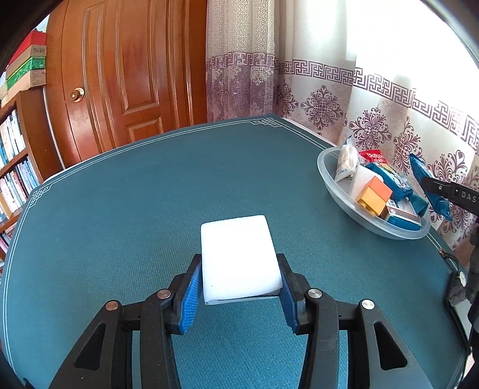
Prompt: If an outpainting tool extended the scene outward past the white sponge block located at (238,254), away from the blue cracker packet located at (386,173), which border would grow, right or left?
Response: left

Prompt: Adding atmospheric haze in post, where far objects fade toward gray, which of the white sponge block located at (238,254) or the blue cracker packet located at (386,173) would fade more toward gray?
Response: the blue cracker packet

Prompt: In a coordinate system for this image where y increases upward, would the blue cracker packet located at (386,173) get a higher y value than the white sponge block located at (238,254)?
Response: yes

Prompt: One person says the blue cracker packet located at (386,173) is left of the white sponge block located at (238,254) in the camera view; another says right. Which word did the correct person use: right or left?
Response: right

